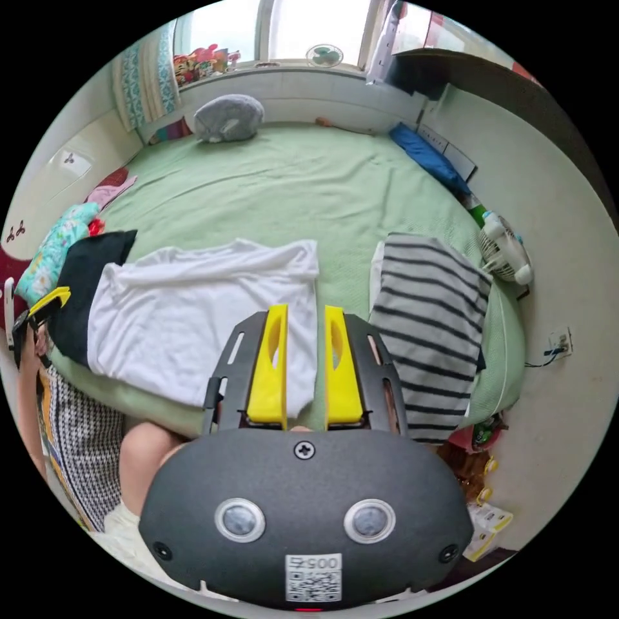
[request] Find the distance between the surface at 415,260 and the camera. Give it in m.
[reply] 0.31 meters
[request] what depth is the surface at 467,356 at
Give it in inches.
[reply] 11 inches
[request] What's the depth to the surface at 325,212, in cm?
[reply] 45 centimeters
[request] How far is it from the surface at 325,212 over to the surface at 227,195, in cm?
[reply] 33 centimeters
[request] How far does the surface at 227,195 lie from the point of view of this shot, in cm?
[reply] 48 centimeters
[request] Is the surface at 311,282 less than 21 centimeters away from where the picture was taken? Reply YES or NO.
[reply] NO
